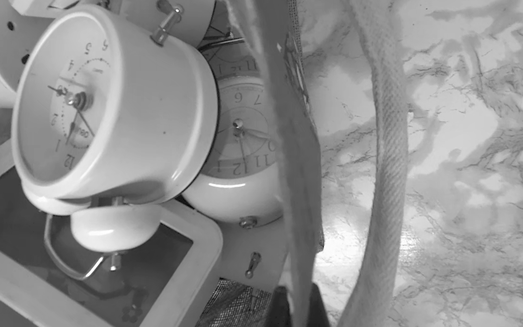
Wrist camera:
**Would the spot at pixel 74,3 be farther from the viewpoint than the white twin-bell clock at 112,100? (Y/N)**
Y

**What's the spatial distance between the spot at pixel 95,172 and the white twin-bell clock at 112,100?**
28 millimetres

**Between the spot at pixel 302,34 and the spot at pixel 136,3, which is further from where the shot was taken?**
The spot at pixel 302,34

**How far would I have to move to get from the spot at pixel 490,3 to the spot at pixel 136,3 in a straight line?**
273 millimetres

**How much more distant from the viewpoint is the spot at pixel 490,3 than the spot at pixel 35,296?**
92 millimetres

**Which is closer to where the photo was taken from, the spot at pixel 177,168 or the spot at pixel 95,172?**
The spot at pixel 95,172

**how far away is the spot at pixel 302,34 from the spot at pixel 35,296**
250 millimetres

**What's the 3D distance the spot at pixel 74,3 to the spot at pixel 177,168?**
99 millimetres

